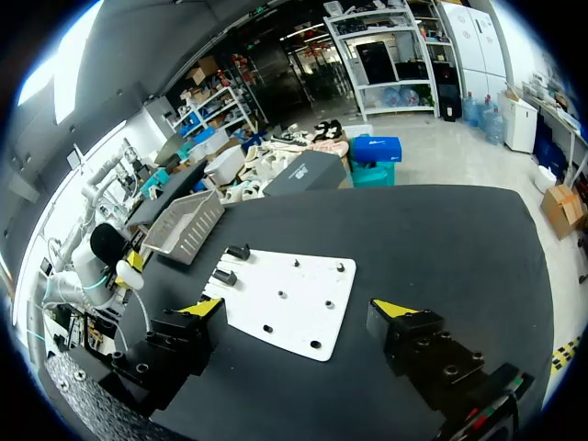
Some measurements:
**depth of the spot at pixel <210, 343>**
Maybe 7.5 centimeters.

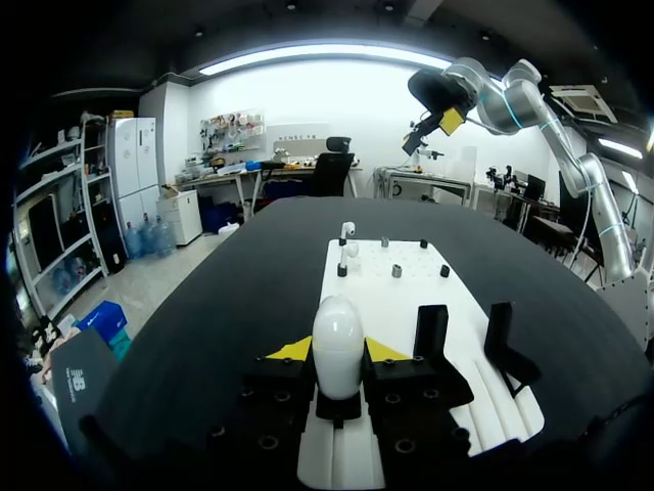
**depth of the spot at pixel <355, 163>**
Maybe 261.6 centimeters.

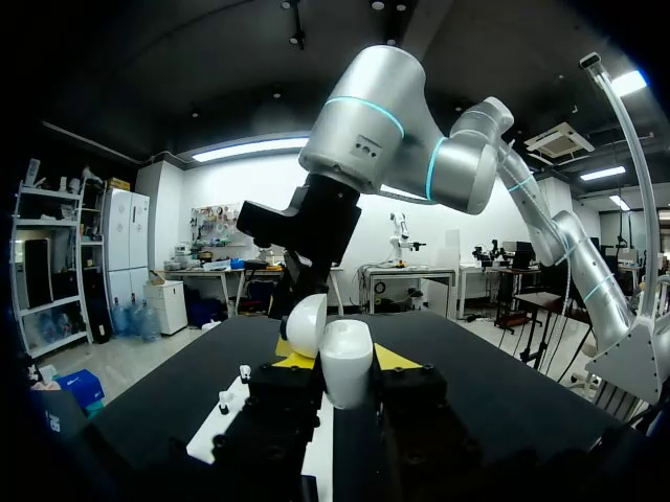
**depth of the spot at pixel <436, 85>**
Maybe 220.6 centimeters.

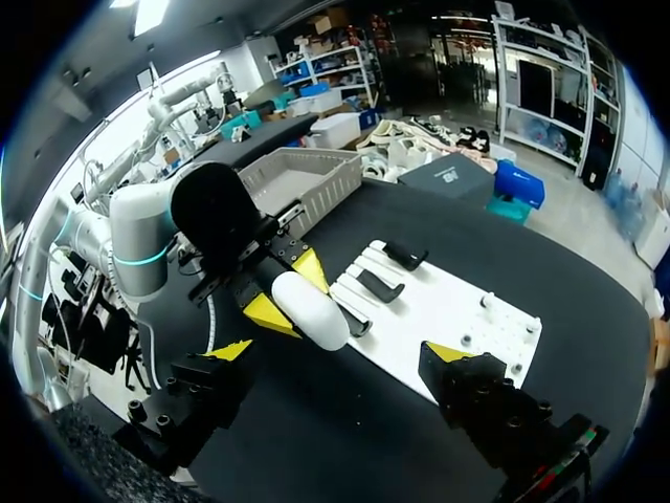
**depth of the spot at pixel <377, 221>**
Maybe 40.3 centimeters.

